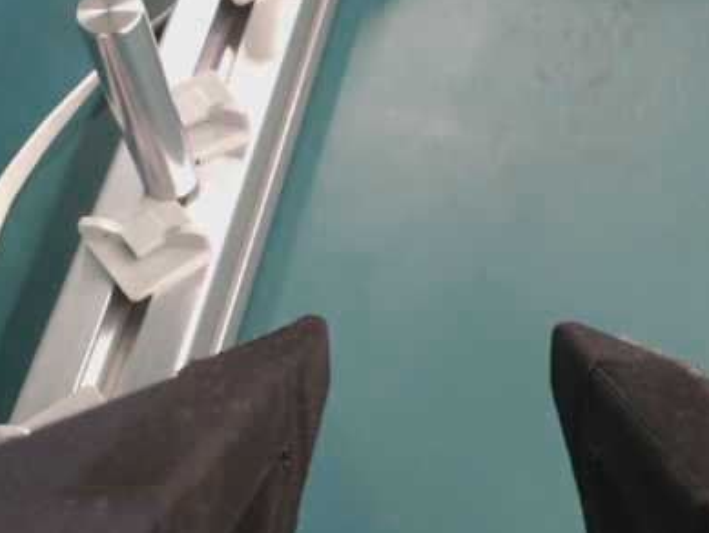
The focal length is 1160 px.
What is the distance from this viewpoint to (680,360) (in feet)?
0.816

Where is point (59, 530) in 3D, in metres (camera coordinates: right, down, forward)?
(-0.019, 0.017, 0.076)

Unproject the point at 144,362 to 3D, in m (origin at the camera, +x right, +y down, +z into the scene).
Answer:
(-0.040, 0.018, 0.223)

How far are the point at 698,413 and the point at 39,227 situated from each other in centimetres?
20.5

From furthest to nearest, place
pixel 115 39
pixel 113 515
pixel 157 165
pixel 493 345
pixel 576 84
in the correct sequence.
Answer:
pixel 576 84, pixel 493 345, pixel 157 165, pixel 115 39, pixel 113 515

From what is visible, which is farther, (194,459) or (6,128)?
(6,128)

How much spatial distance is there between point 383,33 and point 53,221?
96 millimetres

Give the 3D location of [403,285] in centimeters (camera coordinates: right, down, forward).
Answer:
(1.1, 0.4, 26.2)

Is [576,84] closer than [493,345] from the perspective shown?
No

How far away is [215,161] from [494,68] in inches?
3.33

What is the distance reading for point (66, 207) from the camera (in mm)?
279

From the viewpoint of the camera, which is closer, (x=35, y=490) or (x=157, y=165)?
(x=35, y=490)

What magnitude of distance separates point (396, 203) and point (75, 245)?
2.96 inches

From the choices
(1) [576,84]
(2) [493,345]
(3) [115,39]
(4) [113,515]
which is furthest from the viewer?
(1) [576,84]

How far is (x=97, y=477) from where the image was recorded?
0.279ft

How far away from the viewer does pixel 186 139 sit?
234mm

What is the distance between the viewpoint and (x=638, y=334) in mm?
252

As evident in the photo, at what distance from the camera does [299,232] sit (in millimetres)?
271

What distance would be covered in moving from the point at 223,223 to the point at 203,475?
15.3 centimetres

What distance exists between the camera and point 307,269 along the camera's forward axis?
0.872 feet

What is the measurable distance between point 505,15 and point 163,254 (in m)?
0.122

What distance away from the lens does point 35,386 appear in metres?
0.219

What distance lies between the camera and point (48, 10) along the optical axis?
1.023 ft
